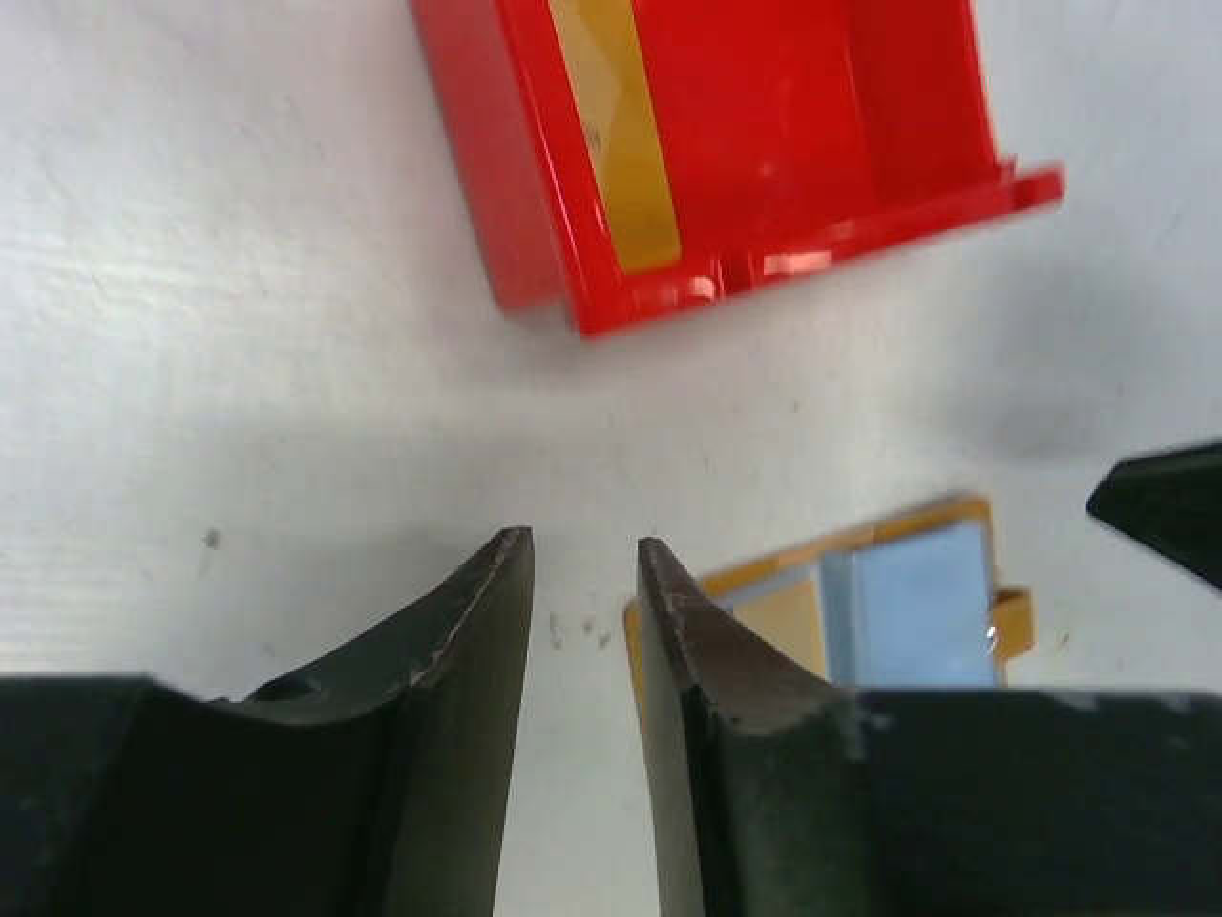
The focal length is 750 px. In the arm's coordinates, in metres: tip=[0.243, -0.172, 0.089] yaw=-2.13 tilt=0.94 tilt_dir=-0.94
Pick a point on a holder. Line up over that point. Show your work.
Holder: at (917, 589)
Spot straight below the gripper: (478, 516)
Gap right in the image ≈ 0.163 m
Gap up in the image ≈ -0.032 m
Image right, in the arm's axes = (cos(yaw), sin(yaw)) = (cos(-2.13), sin(-2.13)) = (-0.531, -0.848)
Image up, in the arm's axes = (-sin(yaw), cos(yaw)) = (0.848, -0.531)
Move = gap right · image right + gap up · image up = 0.163 · (-0.531, -0.848) + (-0.032) · (0.848, -0.531) = (-0.114, -0.121) m
New position = tip + move = (0.243, -0.172) + (-0.114, -0.121) = (0.129, -0.293) m
Distance to move = √((-0.114)² + (-0.121)²) = 0.166 m
Already lined up (within 0.02 m)? 0.166 ≥ 0.02, so no
